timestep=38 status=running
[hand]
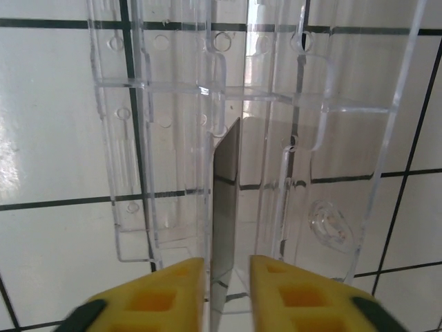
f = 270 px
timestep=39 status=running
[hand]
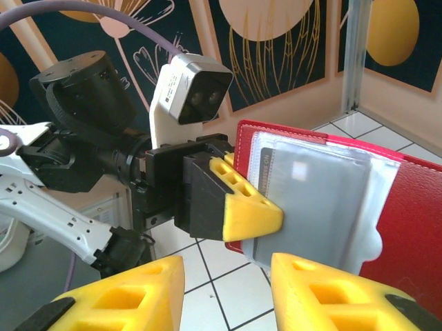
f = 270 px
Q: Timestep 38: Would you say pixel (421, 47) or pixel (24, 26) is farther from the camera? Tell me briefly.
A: Probably pixel (421, 47).
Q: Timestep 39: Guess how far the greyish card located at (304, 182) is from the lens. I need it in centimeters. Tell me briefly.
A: The depth is 15.9 centimetres.
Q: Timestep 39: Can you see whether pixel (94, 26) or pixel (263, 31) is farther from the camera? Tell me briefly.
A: Pixel (263, 31) is deeper.
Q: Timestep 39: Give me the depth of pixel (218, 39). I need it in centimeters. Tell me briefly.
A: I'd estimate 65.8 centimetres.
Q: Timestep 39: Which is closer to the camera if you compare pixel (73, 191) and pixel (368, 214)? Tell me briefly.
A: I'd say pixel (368, 214).
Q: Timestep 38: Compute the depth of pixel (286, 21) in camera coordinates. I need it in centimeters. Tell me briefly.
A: It's about 15.5 centimetres away.
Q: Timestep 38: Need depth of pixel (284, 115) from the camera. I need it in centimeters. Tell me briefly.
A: 17.6 centimetres or so.
